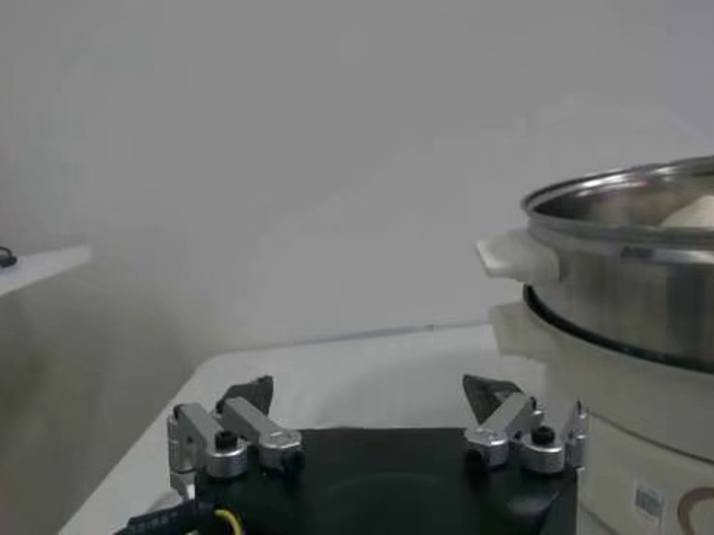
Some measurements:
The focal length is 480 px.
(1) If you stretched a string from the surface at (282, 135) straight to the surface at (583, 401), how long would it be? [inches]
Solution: 20.2 in
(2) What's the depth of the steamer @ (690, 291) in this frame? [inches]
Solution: 9.2 in
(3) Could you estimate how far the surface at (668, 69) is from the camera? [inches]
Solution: 24.0 in
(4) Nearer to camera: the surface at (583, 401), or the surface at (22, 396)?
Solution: the surface at (583, 401)
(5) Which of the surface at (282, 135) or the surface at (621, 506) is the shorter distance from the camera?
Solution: the surface at (621, 506)
